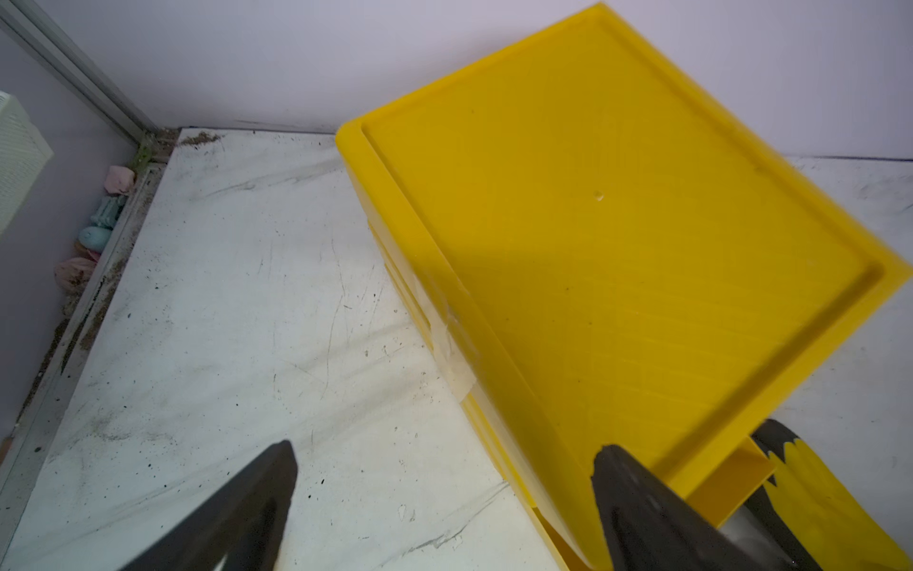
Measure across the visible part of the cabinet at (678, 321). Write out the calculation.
Real size ≈ 35.2 cm
Edges: (518, 42), (766, 474)
Size in the image = √((766 − 518)² + (474 − 42)²) = 498 px
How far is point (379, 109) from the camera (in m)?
0.165
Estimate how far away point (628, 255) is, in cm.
14.3
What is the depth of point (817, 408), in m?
0.334
